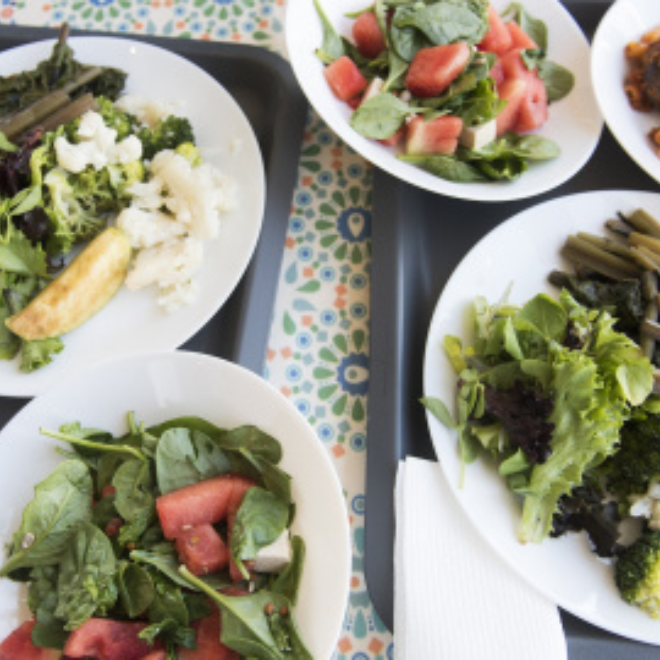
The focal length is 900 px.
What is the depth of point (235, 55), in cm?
71.7
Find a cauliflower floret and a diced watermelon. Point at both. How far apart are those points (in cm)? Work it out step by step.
Cauliflower floret: at (194, 191), depth ≈ 61.3 cm
Diced watermelon: at (199, 502), depth ≈ 49.9 cm
Difference across the image ≈ 18.9 cm
Depth difference = 61.3 − 49.9 = 11.4 cm
Distance = √(difference across the image² + depth difference²) = √(18.9² + 11.4²) = 22.1 cm
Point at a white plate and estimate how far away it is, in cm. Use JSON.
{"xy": [128, 306], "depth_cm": 60.9}
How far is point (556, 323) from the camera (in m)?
0.561
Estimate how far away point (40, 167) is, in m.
0.615
